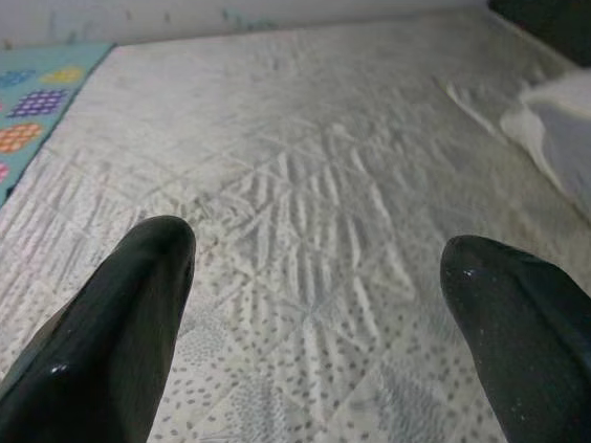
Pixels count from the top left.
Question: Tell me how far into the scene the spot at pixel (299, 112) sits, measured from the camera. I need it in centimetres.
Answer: 96.8 centimetres.

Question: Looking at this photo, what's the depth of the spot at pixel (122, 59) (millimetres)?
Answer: 1292 millimetres.

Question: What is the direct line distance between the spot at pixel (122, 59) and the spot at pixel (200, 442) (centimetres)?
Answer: 119.6 centimetres.

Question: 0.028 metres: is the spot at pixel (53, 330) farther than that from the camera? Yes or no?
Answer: Yes.

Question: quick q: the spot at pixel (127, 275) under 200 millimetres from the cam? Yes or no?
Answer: Yes.

